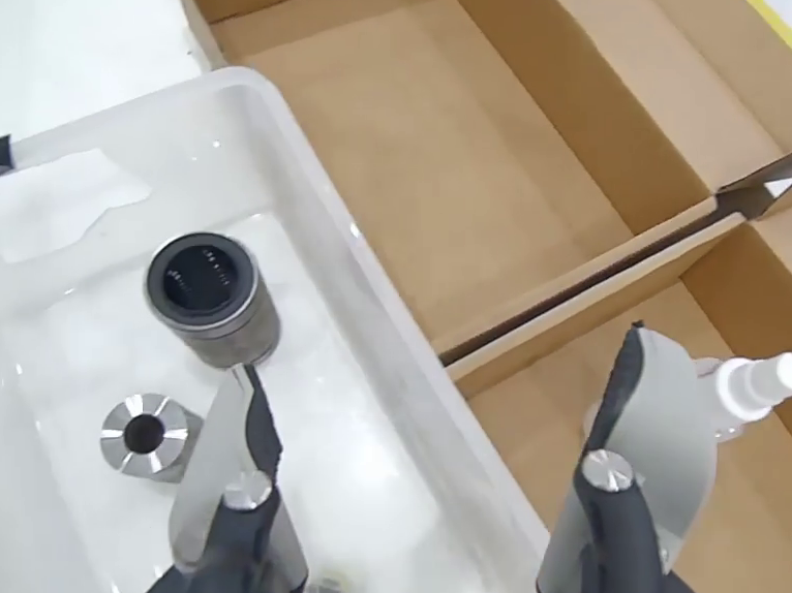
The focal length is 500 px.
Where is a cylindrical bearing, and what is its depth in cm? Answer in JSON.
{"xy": [205, 286], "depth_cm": 25.4}
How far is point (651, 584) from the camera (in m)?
0.071
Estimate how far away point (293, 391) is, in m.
0.288
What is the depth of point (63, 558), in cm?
24.5
